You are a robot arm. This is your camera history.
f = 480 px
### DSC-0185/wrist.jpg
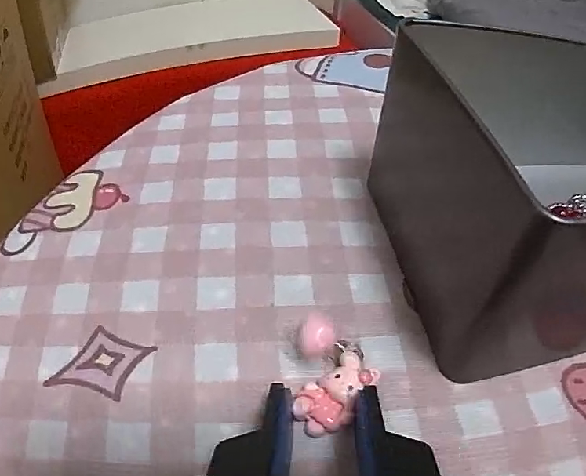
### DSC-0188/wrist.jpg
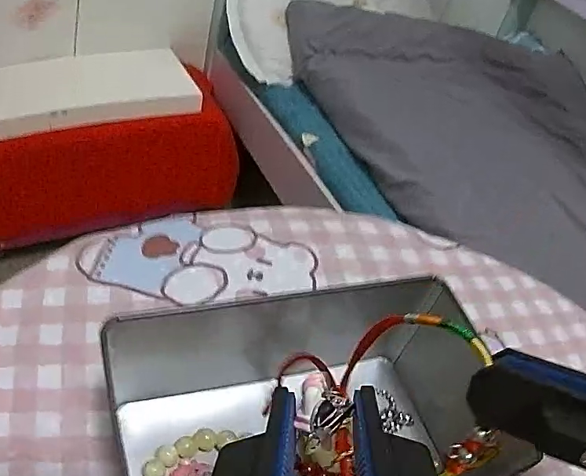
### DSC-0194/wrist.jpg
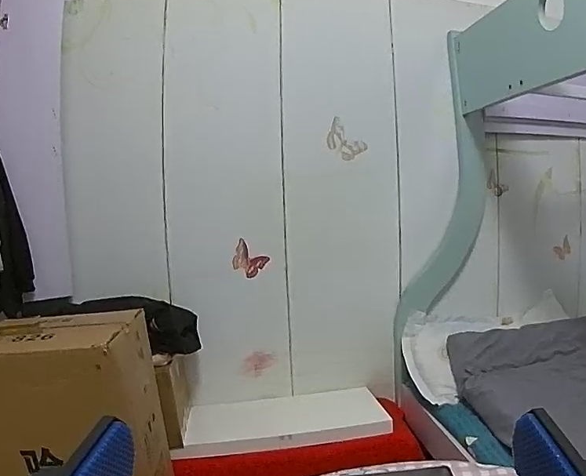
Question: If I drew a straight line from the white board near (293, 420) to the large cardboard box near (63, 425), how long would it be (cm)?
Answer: 77.8 cm

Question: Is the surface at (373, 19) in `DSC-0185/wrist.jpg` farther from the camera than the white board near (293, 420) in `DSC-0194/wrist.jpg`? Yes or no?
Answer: no

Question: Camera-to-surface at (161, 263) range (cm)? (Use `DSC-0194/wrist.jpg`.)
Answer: 158.3 cm

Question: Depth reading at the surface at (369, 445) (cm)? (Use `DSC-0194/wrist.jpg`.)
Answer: 132.3 cm

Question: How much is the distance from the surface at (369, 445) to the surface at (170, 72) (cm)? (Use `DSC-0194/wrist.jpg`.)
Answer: 135.2 cm

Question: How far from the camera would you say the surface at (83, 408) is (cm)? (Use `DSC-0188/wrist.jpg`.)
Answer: 19.3 cm

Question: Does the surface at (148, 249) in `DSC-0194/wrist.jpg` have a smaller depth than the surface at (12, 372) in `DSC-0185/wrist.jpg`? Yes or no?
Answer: no

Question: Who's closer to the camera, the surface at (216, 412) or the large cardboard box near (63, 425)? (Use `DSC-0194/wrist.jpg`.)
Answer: the large cardboard box near (63, 425)

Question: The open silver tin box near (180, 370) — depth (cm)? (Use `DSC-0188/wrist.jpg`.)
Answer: 19.2 cm

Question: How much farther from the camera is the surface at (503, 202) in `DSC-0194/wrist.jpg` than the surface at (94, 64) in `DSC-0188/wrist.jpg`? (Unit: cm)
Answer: 59.4 cm

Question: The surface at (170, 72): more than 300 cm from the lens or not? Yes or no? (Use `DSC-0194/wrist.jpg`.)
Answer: no

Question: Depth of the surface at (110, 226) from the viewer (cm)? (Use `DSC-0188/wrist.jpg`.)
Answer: 113.0 cm

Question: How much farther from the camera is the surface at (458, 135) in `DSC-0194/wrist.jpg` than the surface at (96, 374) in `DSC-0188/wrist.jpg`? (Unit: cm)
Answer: 144.7 cm

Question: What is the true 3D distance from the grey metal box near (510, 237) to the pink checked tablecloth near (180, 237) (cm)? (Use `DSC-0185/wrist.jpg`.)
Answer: 11.0 cm

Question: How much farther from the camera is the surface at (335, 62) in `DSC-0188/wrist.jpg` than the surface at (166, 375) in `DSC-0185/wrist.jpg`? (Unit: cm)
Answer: 90.9 cm

